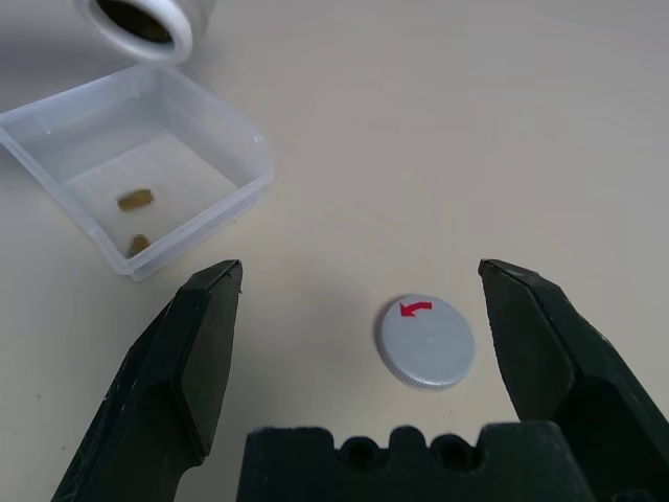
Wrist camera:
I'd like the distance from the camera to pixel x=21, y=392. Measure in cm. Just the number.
18.0
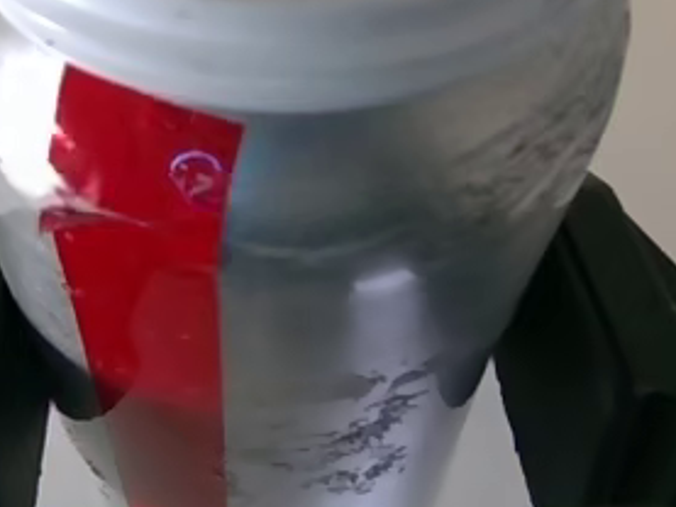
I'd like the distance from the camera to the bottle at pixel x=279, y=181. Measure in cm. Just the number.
6.4
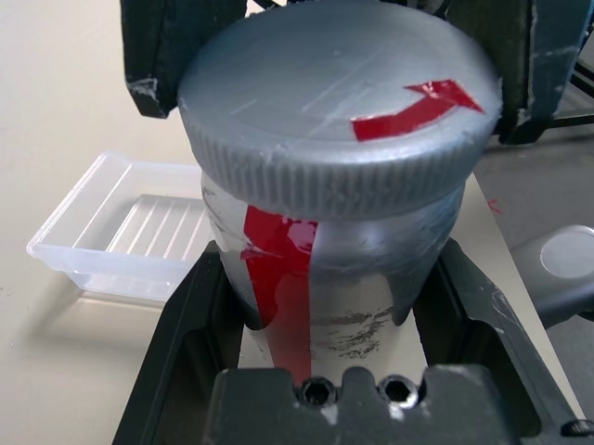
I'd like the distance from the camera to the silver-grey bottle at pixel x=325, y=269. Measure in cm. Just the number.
6.6
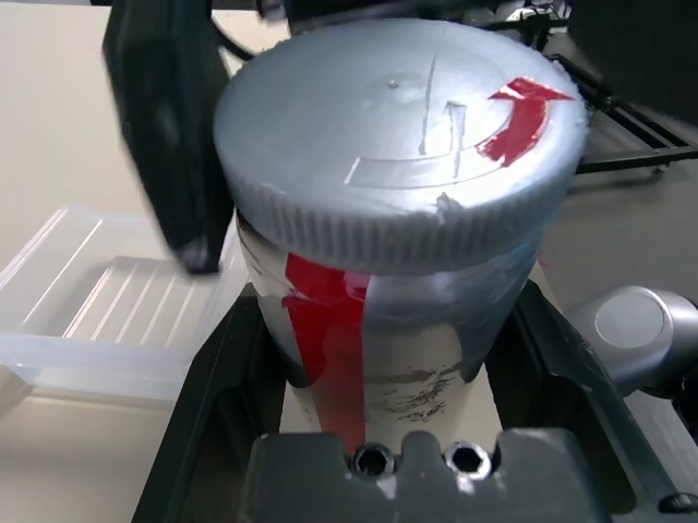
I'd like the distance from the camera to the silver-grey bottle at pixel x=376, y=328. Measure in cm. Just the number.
7.2
